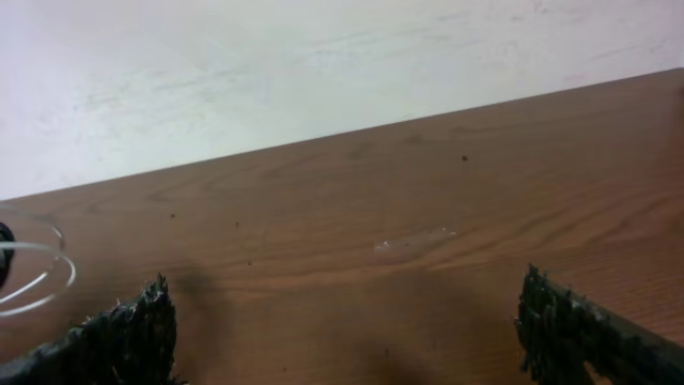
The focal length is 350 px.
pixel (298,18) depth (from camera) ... 20.2 inches
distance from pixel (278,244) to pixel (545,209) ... 11.3 inches
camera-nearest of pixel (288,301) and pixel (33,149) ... pixel (288,301)
